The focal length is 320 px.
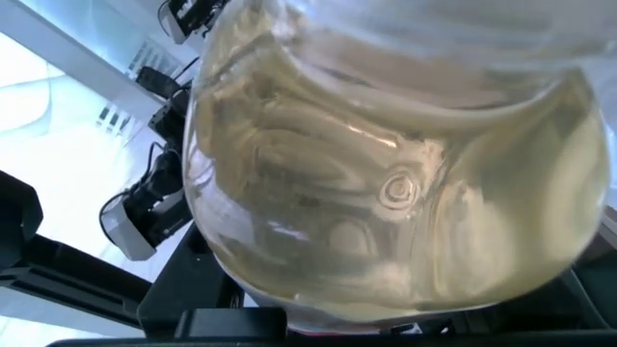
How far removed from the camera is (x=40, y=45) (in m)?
2.039

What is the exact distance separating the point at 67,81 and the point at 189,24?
1.593 metres

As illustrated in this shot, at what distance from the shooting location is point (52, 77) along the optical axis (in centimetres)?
214.6

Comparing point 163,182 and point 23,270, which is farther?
point 163,182

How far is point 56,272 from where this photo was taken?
23.4 cm

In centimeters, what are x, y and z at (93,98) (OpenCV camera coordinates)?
(-164.5, -57.1, 239.6)

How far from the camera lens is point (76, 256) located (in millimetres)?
249

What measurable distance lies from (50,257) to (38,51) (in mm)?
2566

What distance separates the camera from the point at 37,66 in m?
2.056

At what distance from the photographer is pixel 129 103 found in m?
2.590

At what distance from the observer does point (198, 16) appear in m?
1.262

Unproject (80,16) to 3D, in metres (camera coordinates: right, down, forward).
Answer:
(-1.713, -1.181, 2.354)

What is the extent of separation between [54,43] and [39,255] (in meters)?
2.529

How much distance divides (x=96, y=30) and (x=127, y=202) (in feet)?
8.529

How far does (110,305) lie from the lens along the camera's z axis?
269mm

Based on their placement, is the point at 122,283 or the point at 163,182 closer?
the point at 122,283

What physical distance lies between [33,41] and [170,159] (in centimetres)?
227.0

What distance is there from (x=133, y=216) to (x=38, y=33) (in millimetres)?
2207

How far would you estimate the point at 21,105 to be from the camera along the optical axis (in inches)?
76.87

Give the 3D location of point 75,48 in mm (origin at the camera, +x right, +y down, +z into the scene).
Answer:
(-1592, -856, 2143)
